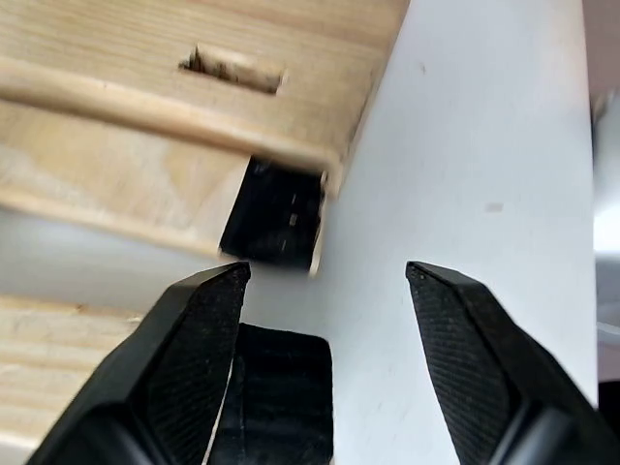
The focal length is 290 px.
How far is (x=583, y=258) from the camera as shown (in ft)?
0.398

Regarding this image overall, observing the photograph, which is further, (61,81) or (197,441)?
(61,81)

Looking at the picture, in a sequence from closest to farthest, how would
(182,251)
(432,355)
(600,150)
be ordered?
(432,355) → (182,251) → (600,150)

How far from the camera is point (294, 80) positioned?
0.111 metres

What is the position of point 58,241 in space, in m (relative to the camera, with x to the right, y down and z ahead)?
(-0.098, -0.003, 0.111)

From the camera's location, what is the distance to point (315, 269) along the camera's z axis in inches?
4.32

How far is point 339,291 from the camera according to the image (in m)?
0.110

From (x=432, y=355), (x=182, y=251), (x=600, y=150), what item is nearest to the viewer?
(x=432, y=355)

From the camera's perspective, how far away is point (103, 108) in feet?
0.361

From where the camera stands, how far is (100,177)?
102 millimetres

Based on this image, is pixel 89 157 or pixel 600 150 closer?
pixel 89 157

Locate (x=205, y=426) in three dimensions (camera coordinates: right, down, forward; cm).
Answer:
(-2.7, 4.2, 6.9)

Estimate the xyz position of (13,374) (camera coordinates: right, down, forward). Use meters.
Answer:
(-0.085, 0.034, 0.080)

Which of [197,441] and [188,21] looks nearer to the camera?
[197,441]

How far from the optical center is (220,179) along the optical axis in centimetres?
10.5

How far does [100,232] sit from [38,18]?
9.3 cm

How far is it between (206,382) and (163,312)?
0.066 ft

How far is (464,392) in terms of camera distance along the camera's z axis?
0.219 feet

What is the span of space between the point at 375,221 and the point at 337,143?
0.117 feet

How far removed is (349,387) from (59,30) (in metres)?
0.175

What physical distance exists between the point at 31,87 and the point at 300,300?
0.429 ft

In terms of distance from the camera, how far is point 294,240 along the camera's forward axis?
0.101 metres

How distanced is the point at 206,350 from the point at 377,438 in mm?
62
